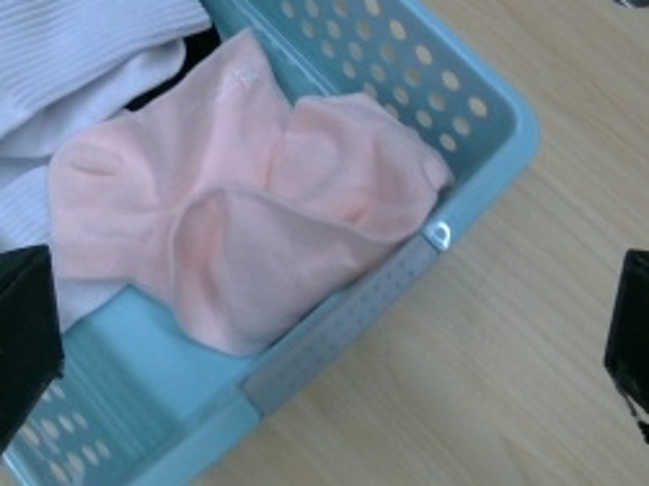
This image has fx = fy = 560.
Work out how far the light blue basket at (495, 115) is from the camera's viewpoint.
8.6 inches
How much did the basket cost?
I can't tell the basket's price from a photo.
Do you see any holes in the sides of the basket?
Yes, the basket's sides have rows of holes.
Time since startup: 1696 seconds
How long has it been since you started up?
1696 seconds.
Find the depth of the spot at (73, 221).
9.2 inches
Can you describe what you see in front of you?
I see a light blue plastic basket holding pink and white fabric items that look like socks, resting on a light wood-grain surface, with dark gripper fingers at the left and right edges.
